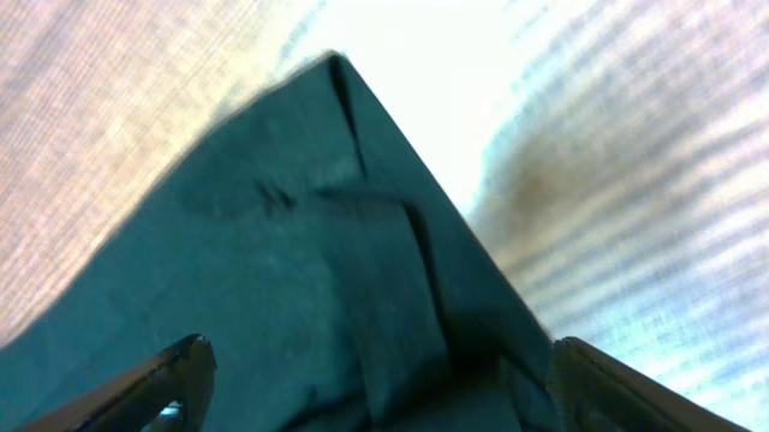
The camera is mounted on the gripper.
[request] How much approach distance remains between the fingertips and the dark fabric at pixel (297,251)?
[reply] About 6.9 centimeters.
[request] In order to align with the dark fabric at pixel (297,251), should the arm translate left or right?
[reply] Hmm, left.
